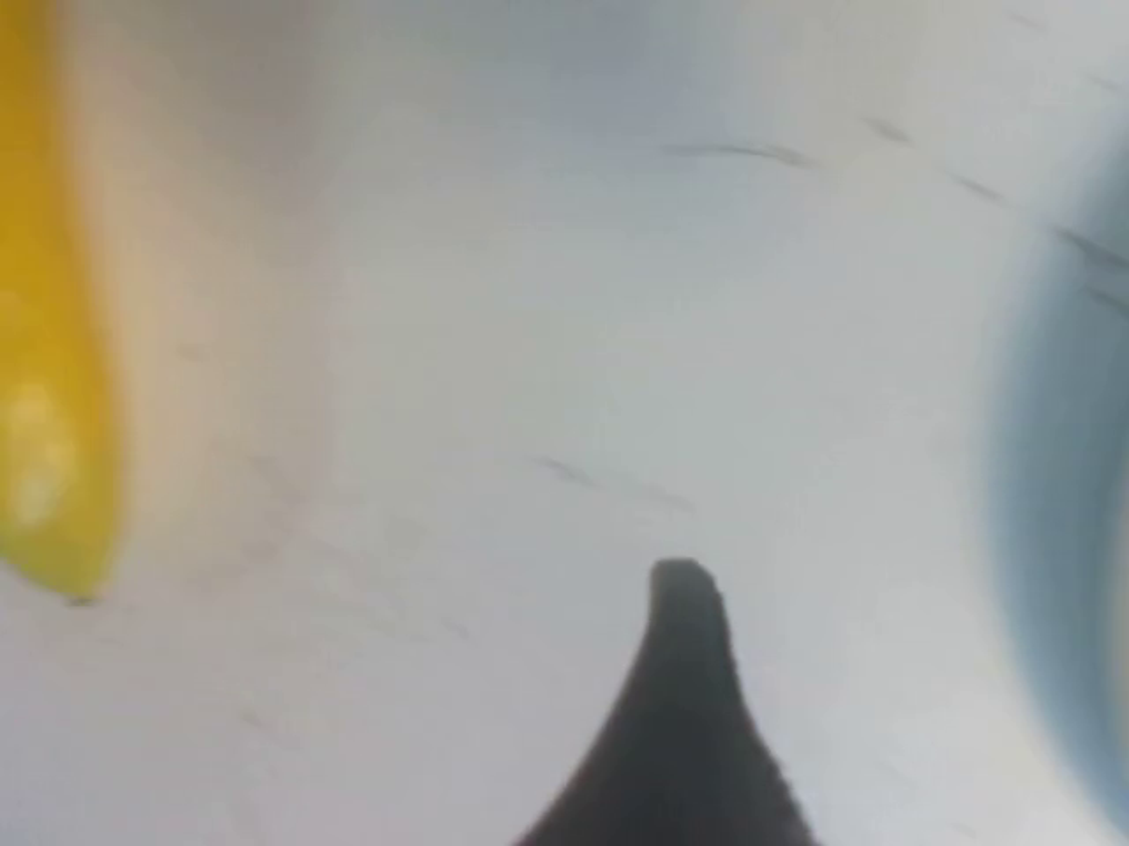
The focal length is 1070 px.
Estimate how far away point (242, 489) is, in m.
0.22
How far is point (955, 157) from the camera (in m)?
0.20
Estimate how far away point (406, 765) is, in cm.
22.9
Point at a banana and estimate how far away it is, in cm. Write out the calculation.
Location: (44, 371)
Endpoints: (61, 96), (61, 593)
Size in the image = 593 - 96 = 497 px
Actual size ≈ 9.2 cm
Depth = focal length * actual size / size in the image = 1070 * 9.2 / 497 = 19.8 cm
